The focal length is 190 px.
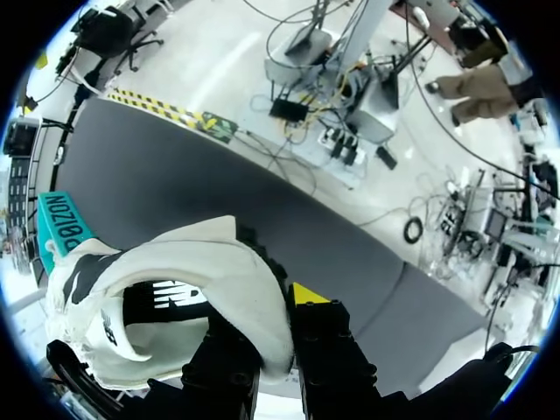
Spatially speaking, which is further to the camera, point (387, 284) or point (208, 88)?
point (208, 88)

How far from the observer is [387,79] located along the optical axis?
26.29 inches

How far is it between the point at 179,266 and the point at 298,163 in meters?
1.001

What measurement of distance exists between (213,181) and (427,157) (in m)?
1.474

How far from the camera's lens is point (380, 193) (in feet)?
3.489

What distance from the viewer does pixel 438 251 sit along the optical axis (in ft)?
3.613

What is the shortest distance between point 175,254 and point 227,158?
0.920 feet

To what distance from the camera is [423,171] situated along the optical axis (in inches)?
41.15

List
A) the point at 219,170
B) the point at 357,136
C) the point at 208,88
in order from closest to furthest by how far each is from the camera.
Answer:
the point at 219,170 < the point at 357,136 < the point at 208,88

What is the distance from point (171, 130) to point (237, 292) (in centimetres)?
38.6

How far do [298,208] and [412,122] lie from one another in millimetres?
1373

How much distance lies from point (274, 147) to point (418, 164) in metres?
1.042

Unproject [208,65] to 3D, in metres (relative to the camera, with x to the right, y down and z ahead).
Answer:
(-0.558, -1.148, 0.979)

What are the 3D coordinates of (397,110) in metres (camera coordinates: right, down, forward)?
(0.597, -0.541, 0.702)

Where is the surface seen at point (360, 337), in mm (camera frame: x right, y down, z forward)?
(192, 300, 353)

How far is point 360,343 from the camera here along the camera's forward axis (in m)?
0.355

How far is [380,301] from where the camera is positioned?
34.3 cm

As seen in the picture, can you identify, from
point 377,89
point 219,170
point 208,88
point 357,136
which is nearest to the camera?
point 219,170

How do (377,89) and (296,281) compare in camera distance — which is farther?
(377,89)

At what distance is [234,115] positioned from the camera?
102.4cm

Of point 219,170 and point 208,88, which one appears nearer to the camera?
point 219,170

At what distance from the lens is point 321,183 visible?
1.054 meters

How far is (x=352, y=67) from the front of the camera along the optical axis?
0.637 metres
